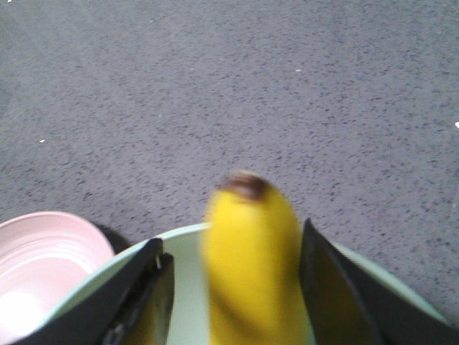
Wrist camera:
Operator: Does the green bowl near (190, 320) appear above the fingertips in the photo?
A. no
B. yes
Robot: A
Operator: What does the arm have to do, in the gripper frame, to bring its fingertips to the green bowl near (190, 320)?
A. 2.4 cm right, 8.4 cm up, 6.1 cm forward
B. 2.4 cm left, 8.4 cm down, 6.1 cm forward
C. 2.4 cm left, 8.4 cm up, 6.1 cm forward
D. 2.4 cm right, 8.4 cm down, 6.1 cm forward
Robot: B
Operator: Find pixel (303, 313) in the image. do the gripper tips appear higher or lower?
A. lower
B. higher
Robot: B
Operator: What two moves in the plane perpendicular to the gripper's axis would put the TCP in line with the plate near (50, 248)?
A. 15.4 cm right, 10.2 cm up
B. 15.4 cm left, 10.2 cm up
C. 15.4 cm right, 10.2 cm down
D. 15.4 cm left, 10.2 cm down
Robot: D
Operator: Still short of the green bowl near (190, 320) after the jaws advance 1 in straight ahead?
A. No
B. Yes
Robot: B
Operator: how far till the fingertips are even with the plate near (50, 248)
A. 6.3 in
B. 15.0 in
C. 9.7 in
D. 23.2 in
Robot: A
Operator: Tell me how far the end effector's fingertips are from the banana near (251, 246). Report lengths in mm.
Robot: 10 mm.
